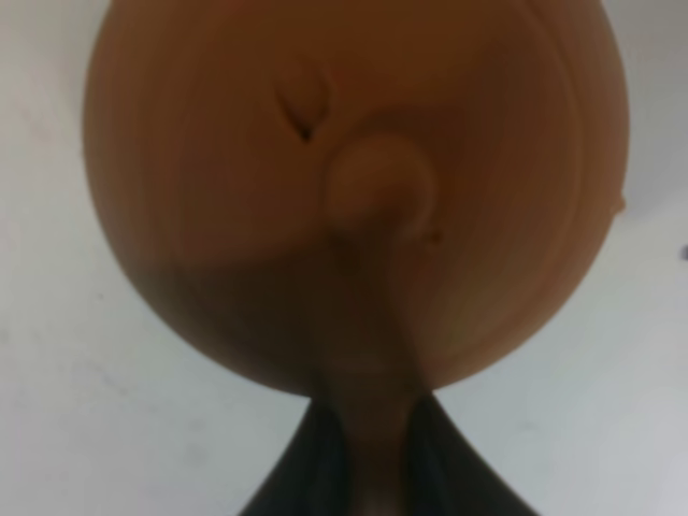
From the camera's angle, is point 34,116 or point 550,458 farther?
point 550,458

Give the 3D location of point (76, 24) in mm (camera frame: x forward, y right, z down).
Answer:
(152, -62, -54)

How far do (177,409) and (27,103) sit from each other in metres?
0.094

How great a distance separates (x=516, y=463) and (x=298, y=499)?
149 millimetres

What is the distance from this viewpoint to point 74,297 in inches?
7.08

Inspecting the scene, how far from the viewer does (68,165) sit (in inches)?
6.53

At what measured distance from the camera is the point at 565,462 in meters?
0.215

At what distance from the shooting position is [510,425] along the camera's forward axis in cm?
20.8

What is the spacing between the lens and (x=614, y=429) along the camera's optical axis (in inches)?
8.33

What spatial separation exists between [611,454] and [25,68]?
8.02 inches

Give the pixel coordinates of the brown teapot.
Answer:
[355, 162]

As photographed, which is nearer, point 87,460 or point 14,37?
point 14,37

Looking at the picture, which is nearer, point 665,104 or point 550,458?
point 665,104

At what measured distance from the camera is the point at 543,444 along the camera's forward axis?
0.212m

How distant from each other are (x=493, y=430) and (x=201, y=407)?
91 millimetres

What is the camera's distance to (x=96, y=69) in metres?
0.151

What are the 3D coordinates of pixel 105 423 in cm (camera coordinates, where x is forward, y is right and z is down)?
(19.7, -7.2, 4.9)

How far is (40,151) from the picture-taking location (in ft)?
0.537
